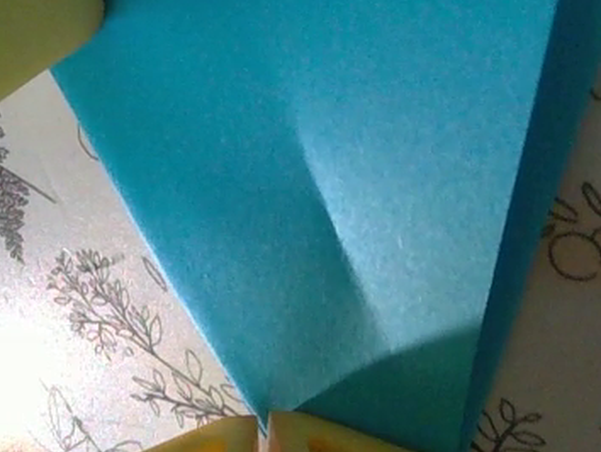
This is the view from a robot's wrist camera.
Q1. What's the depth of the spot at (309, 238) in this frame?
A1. 7.9 centimetres.

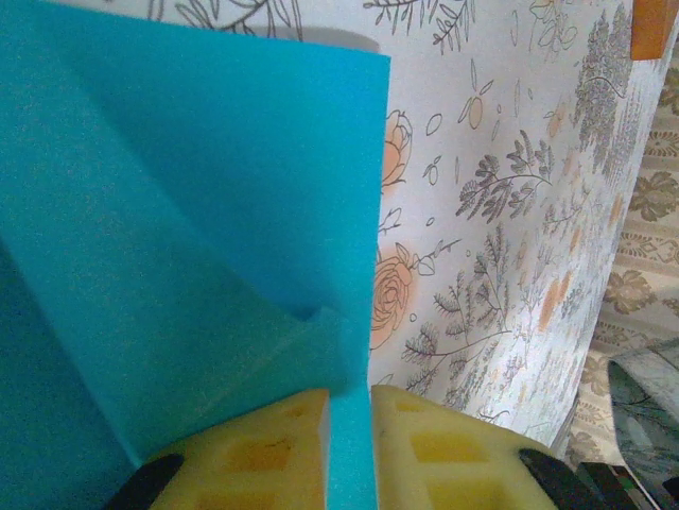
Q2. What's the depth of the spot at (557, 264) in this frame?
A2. 27.6 centimetres.

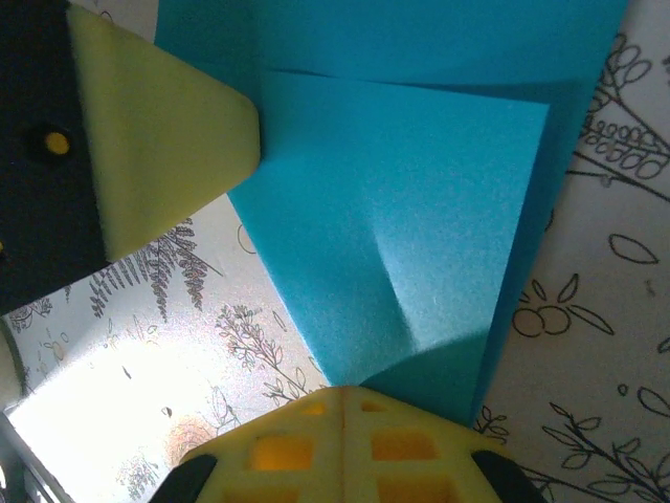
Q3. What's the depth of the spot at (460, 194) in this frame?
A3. 6.8 centimetres.

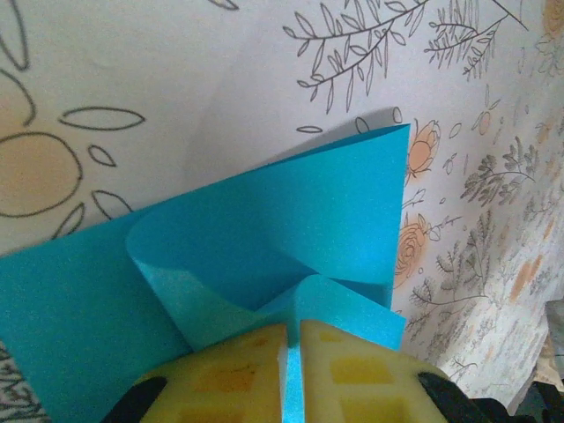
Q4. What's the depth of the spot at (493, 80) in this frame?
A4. 13.2 centimetres.

